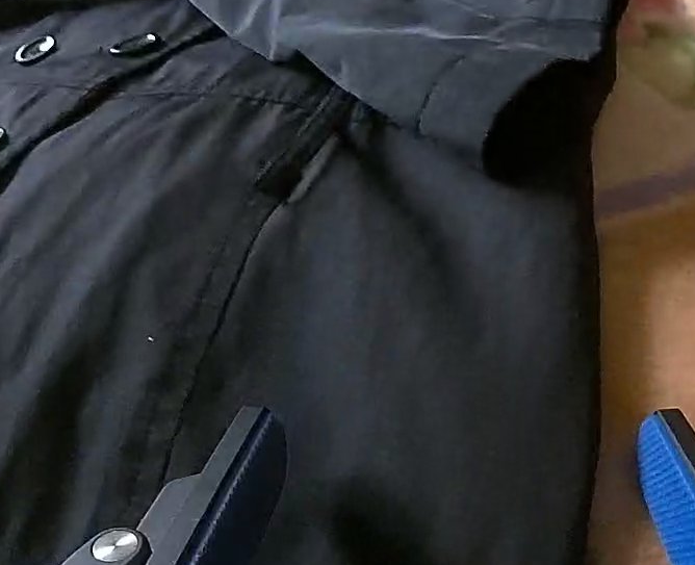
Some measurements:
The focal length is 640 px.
Q1. Estimate how far from the lens point <362, 473> is. Give it in inches.
A1. approx. 5.1 inches

Q2. How far from point <28, 381> is point <385, 371> in inches?
A2. approx. 3.8 inches

Q3. Tell me the distance from the viewpoint to point <385, 371>. Give it in inches.
A3. approx. 5.7 inches

Q4. How far back from the lens is point <364, 478> in inches?
A4. approx. 5.1 inches

Q5. Which is closest to the camera between point <27, 341> and point <56, 67>?
A5. point <27, 341>

Q6. Distance of point <99, 354> from the lens in inches?
A6. approx. 6.3 inches

Q7. Please report the distance between the lens and point <28, 381>. Give it in inches.
A7. approx. 6.2 inches

